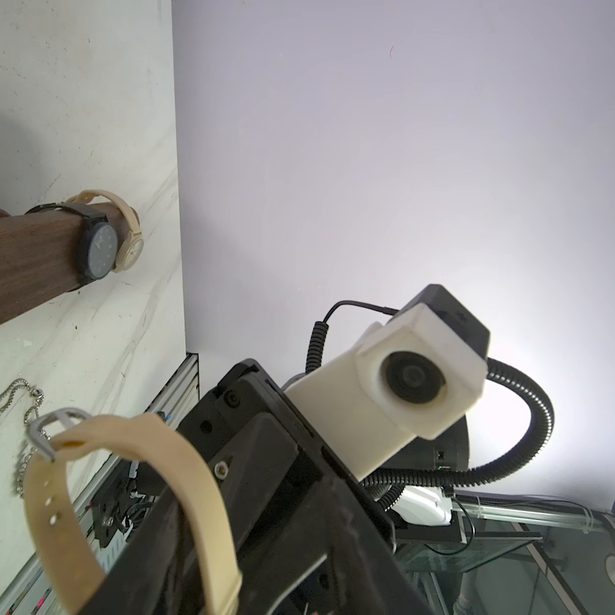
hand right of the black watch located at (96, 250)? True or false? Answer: True
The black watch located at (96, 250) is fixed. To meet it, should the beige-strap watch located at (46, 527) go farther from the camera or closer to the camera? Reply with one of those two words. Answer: Farther
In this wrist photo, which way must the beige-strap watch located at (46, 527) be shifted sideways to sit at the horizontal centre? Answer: Right
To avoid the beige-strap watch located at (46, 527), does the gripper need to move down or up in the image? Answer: Up
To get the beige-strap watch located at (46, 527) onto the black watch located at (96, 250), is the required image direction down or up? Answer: Up
